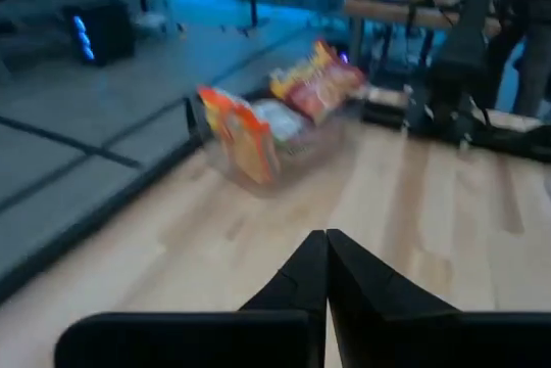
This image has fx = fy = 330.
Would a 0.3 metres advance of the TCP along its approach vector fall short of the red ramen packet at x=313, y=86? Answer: yep
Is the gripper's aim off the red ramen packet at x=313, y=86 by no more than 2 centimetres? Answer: nope
